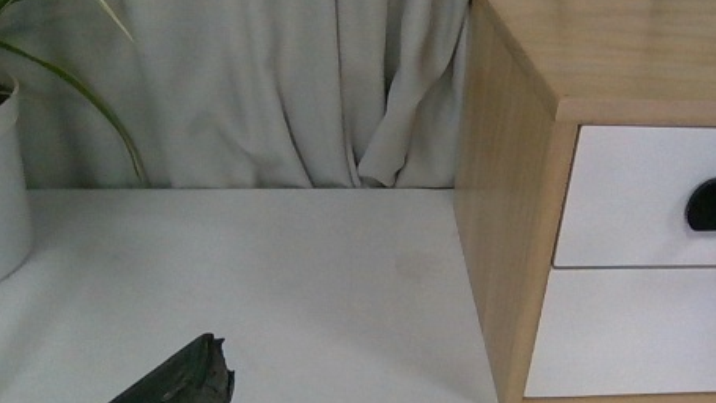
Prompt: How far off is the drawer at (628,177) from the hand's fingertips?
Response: 21.7cm

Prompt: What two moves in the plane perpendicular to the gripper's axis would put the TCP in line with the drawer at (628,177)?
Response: right 8.8cm; down 5.1cm

